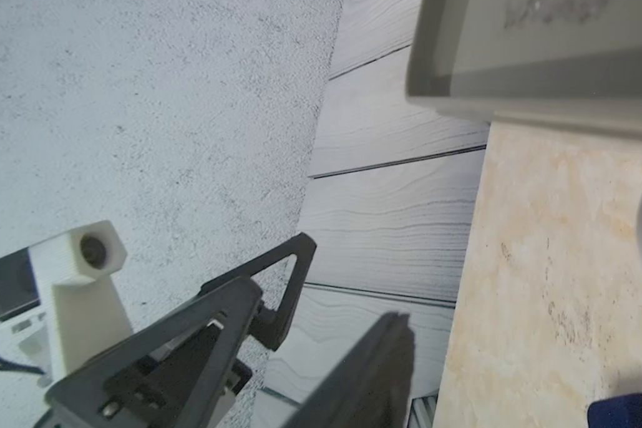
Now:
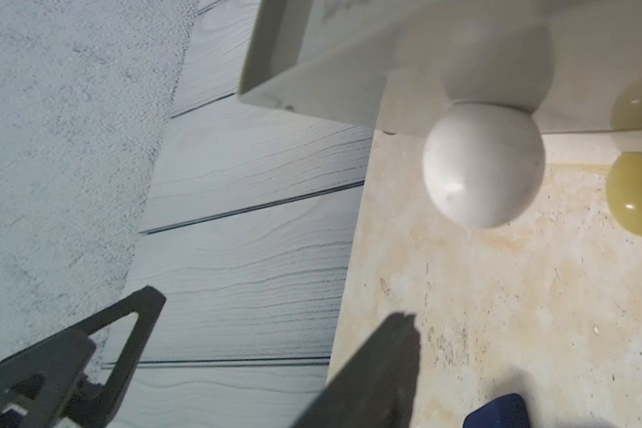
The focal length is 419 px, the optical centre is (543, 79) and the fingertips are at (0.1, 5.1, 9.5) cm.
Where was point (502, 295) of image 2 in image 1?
[629, 288]
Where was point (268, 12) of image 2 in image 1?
[427, 16]
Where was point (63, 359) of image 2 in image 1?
[241, 293]
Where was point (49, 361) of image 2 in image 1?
[230, 294]
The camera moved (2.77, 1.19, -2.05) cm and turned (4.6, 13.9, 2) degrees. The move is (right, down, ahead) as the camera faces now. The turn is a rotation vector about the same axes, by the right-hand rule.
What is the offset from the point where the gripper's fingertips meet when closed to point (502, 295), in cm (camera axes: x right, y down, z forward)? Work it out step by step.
Same point in image 1: (629, 288)
Lens distortion: small
Without the rotation = (629, 288) rotated by (-4.6, -13.9, -2) degrees = (536, 325)
Disparity in x = 536 - 502 = 34 px
Pixels from centre = 536 - 543 = -7 px
Depth = (focal length * move right - pixels from centre * move ahead) / disparity = (419 * 2.77 - (-7) * (-2.05)) / 34 = (1160.63 - 14.35) / 34 = 1146.28 / 34 = 33.7 cm
Right of the camera ≈ -3.3 cm
Down from the camera ≈ 16.2 cm
Offset = (right, down, depth) - fingertips = (-3.3, 16.2, 33.7) - (0.1, 5.1, 9.5) = (-3.4, 11.1, 24.2) cm
Would the fingertips close on that exact spot? no
